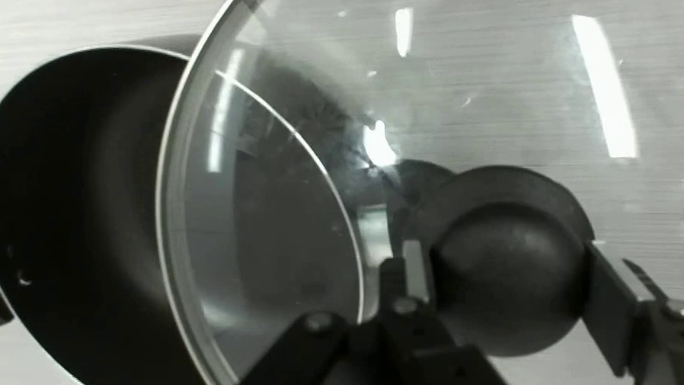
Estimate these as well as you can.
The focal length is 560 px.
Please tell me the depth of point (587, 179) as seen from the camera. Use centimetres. 33.2
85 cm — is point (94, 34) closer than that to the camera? yes
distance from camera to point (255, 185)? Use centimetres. 21.0
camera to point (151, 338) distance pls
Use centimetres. 42.9
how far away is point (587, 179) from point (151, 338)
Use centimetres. 32.9
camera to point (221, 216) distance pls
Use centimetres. 21.3
